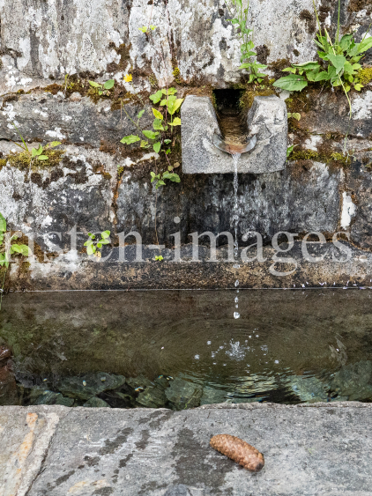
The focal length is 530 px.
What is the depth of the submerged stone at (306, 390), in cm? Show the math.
Opposite edges: (291, 388), (326, 388)
Physical size ≈ 13.7 cm
Apparent size = 326 − 291 = 35 px
Distance from the camera = focal length × physical size ÷ apparent size = 530 × 13.7 ÷ 35 = 207.5 cm
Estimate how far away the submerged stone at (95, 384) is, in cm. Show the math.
Opposite edges: (58, 390), (125, 378)
Physical size ≈ 26.6 cm
Apparent size = √((125 − 58)² + (390 − 378)²) = 68 px
Distance from the camera = focal length × physical size ÷ apparent size = 530 × 26.6 ÷ 68 = 207.3 cm
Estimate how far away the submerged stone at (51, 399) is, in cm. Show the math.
Opposite edges: (35, 399), (74, 402)
Physical size ≈ 14.4 cm
Apparent size = √((74 − 35)² + (402 − 399)²) = 39 px
Distance from the camera = focal length × physical size ÷ apparent size = 530 × 14.4 ÷ 39 = 195.7 cm
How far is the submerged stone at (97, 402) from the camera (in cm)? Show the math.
Opposite edges: (82, 405), (109, 405)
Physical size ≈ 10.2 cm
Apparent size = 109 − 82 = 27 px
Distance from the camera = focal length × physical size ÷ apparent size = 530 × 10.2 ÷ 27 = 200.2 cm
